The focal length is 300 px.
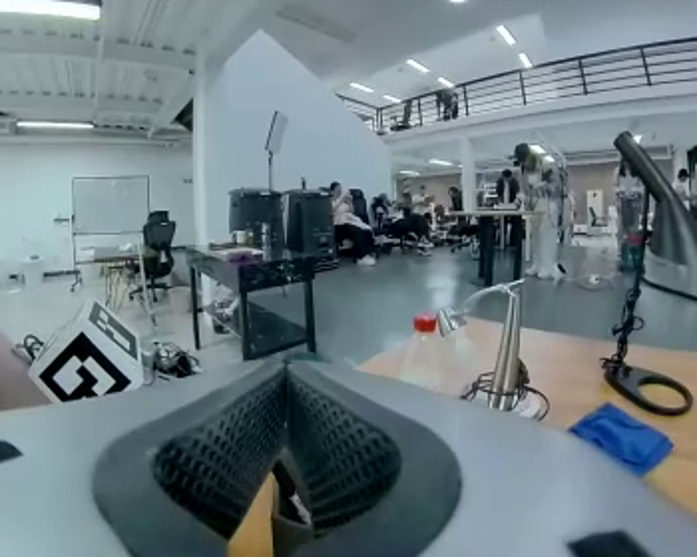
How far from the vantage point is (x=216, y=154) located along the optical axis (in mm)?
2617

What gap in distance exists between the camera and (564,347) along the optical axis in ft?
2.448

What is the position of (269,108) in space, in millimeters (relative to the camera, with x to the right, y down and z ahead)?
(-874, -1959, 3025)

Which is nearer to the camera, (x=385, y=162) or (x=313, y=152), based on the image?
(x=313, y=152)

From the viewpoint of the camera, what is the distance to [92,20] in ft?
4.730

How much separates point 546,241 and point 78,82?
5855mm

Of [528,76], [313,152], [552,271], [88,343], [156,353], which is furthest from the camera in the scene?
[528,76]

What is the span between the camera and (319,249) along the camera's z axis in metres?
3.547

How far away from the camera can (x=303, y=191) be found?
10.763ft

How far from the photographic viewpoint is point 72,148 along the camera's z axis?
9.767ft

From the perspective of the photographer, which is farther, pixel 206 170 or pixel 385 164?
pixel 385 164

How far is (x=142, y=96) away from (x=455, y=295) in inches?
182.73

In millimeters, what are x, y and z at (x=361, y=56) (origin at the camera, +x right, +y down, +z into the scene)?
(315, -3430, 3947)

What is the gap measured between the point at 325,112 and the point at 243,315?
3242 mm

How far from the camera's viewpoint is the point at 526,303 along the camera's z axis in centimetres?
240.1

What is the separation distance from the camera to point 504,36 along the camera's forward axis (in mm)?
4156

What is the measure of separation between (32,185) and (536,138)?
8.085m

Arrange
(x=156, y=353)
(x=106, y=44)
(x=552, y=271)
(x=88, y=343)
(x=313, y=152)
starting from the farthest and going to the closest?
(x=313, y=152), (x=552, y=271), (x=106, y=44), (x=156, y=353), (x=88, y=343)

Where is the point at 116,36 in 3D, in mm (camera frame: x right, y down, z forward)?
(-2152, -2240, 1736)

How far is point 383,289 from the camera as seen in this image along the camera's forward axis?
291.9 centimetres

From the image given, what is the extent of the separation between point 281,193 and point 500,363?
302.2cm

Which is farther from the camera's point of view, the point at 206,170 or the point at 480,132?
the point at 480,132

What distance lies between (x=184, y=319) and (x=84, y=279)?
6.732ft
